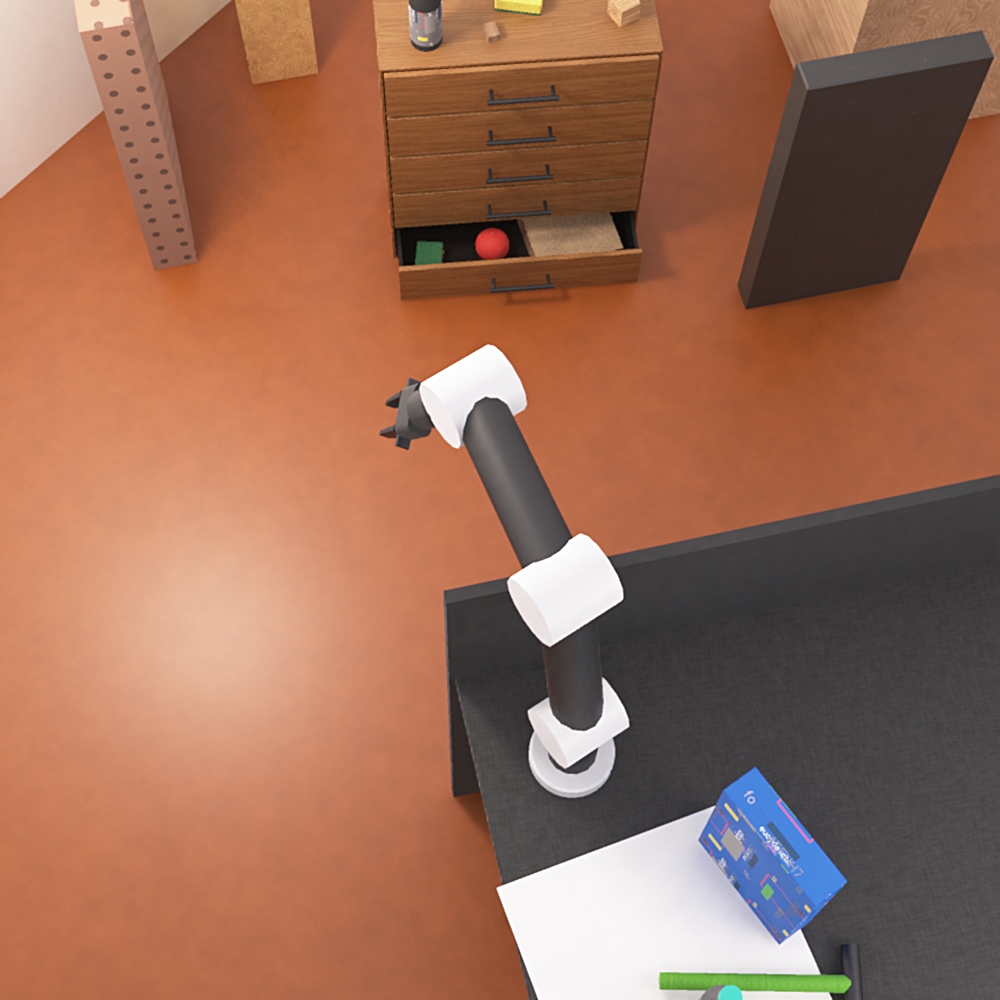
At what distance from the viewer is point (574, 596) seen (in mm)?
2008

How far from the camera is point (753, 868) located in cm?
230.2

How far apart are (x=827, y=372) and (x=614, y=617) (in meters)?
1.337

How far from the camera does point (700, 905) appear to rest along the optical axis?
2.430m

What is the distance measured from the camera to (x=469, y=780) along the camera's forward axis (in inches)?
123.02

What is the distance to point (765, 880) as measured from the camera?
2.284 metres

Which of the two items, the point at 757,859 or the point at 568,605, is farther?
the point at 757,859

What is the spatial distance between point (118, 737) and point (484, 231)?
1.362 m

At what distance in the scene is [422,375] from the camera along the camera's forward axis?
11.842 ft

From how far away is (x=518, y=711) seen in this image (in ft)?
8.382

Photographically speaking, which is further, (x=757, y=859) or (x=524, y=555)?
(x=757, y=859)

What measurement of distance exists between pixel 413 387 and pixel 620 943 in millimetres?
864

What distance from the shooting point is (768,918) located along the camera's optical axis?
2.376m

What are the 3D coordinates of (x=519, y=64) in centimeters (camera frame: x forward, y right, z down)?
(318.1, 3.8, -84.2)

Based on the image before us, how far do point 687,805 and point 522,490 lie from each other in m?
0.675

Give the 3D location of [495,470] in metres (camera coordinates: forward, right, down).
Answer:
(2.114, -0.006, -0.038)

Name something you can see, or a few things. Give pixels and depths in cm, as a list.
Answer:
- hammer (777, 981): 236.0 cm

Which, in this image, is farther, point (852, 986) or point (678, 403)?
point (678, 403)
